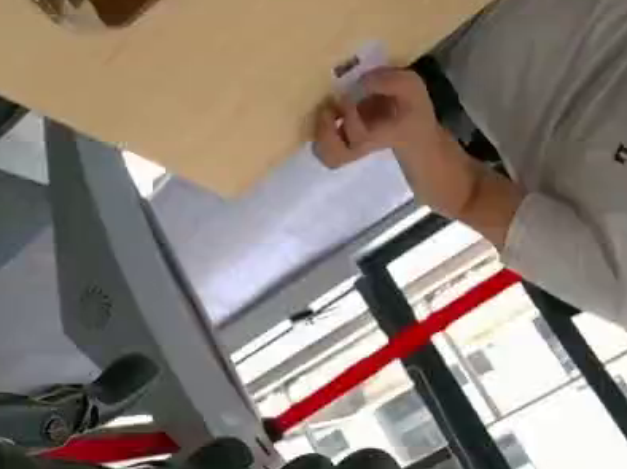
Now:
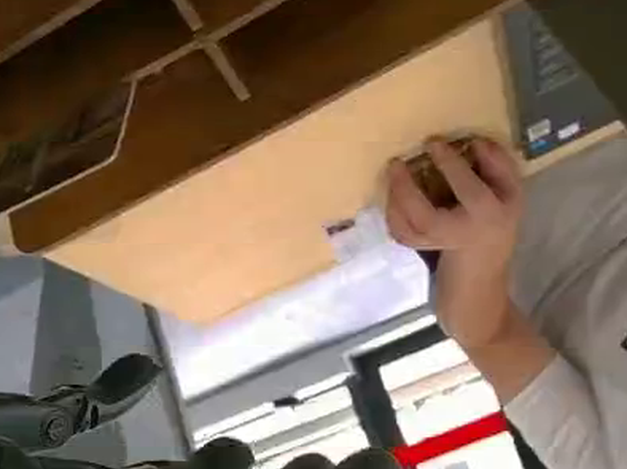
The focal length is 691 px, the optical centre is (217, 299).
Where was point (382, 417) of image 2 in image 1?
[398, 310]
